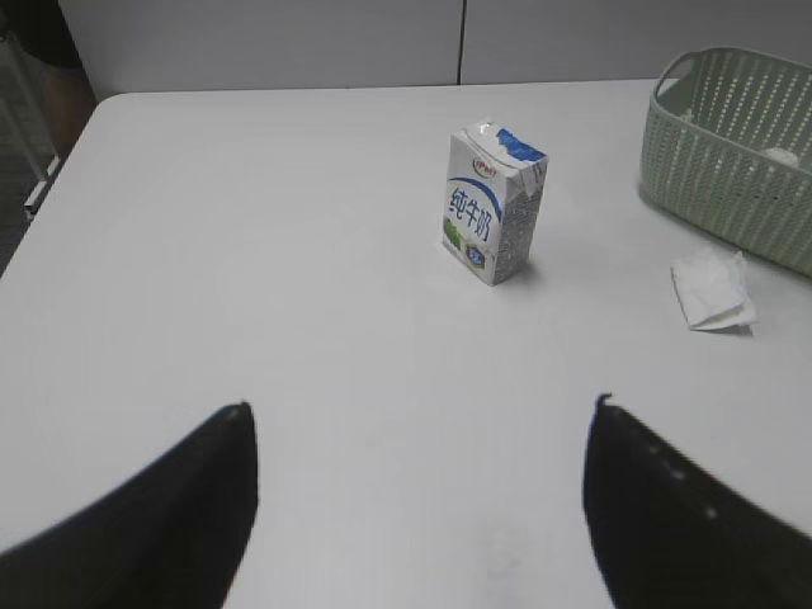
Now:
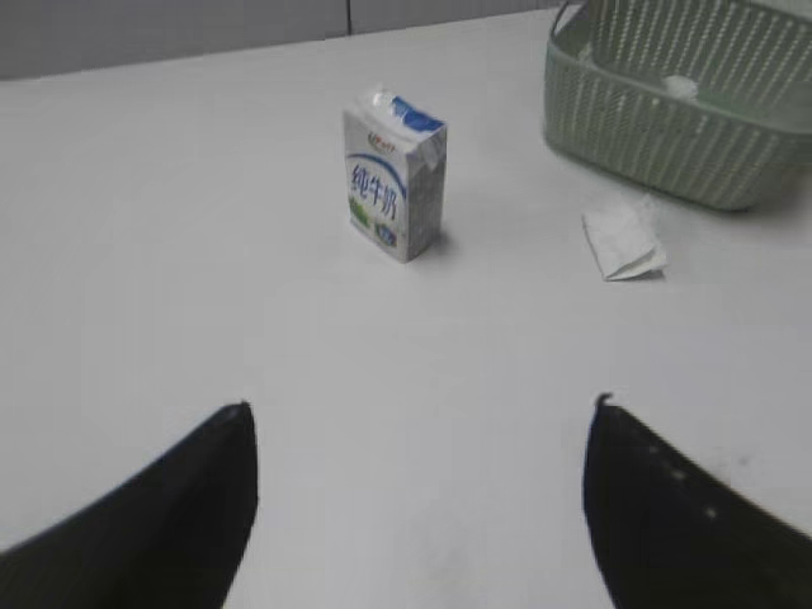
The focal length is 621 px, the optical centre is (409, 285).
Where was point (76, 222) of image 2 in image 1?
[197, 215]
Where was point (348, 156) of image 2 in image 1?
[450, 179]
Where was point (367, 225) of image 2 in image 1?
[458, 246]
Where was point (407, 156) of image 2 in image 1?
[508, 181]
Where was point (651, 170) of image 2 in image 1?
[744, 232]
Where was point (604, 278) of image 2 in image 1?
[689, 327]
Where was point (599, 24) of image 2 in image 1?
[703, 92]
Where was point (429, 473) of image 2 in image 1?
[493, 483]
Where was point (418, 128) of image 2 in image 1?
[520, 158]
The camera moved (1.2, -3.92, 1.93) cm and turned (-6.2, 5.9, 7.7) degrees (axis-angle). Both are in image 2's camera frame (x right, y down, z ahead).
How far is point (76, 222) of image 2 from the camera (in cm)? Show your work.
Same point in image 1: (197, 215)
Lens distortion: small
Corrected for the turn = (197, 215) rotated by (6.2, -5.9, -7.7) degrees = (106, 177)
Disparity in y = 177 - 222 = -45 px
Pixels from centre = 177 - 285 = -108 px
Depth = (focal length * move down - pixels from centre * move ahead) / disparity = (621 * (-3.92) - (-108) * 1.93) / (-45) = (-2434.32 - (-208.44)) / (-45) = -2225.88 / (-45) = 49.5 cm
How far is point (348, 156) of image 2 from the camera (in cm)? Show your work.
Same point in image 1: (450, 179)
Lens distortion: small
Corrected for the turn = (450, 179) rotated by (6.2, -5.9, -7.7) degrees = (367, 108)
Disparity in y = 108 - 156 = -48 px
Pixels from centre = 108 - 285 = -177 px
Depth = (focal length * move down - pixels from centre * move ahead) / disparity = (621 * (-3.92) - (-177) * 1.93) / (-48) = (-2434.32 - (-341.61)) / (-48) = -2092.71 / (-48) = 43.6 cm
